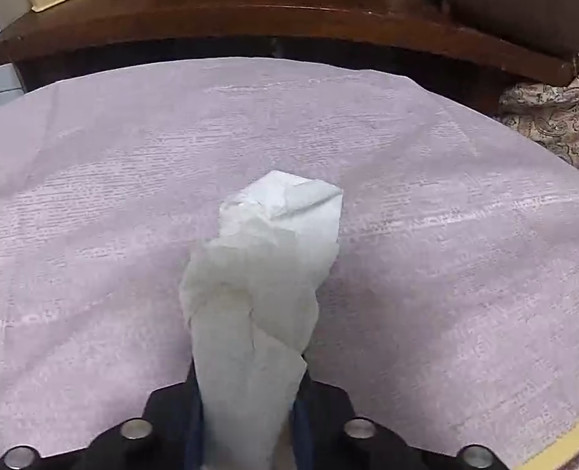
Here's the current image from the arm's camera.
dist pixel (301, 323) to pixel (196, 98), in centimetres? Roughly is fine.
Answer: 17 cm
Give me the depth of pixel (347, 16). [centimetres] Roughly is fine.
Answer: 36 cm
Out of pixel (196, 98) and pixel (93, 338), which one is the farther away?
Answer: Pixel (196, 98)
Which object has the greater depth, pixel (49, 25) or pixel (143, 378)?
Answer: Pixel (49, 25)
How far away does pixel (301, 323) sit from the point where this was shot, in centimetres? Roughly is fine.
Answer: 11 cm
